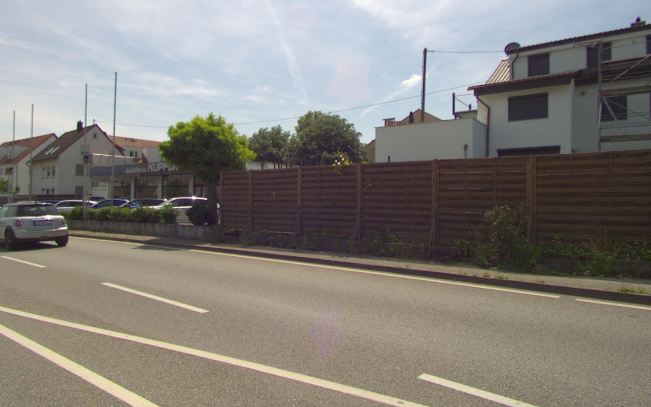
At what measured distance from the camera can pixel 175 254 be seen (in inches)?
455

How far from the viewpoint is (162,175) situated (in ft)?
107

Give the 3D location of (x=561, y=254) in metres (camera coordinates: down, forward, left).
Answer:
(0.87, 8.28, -4.13)

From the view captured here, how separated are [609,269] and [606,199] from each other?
117 cm

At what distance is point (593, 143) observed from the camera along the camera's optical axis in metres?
22.4

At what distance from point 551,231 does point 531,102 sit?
15.5 metres

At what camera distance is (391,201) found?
1047 cm

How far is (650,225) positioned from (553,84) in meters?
15.1

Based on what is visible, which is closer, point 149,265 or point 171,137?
point 149,265

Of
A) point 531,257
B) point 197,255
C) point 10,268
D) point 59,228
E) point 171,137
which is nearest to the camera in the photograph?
point 531,257

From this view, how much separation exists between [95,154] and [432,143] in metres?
50.8

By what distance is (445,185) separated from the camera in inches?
383

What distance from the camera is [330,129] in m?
54.8

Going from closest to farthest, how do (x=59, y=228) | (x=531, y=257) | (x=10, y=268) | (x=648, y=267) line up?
1. (x=648, y=267)
2. (x=531, y=257)
3. (x=10, y=268)
4. (x=59, y=228)

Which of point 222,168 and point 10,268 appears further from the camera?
point 222,168

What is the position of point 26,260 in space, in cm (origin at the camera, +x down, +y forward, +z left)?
(139, 1065, 754)

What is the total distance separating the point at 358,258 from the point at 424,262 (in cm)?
141

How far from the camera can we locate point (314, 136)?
53.7 metres

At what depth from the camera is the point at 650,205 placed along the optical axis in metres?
7.81

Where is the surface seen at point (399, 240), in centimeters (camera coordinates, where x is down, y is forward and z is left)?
(80, 1031, -165)

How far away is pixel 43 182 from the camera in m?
57.0

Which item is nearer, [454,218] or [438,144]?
[454,218]

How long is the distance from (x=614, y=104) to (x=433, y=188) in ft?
56.1
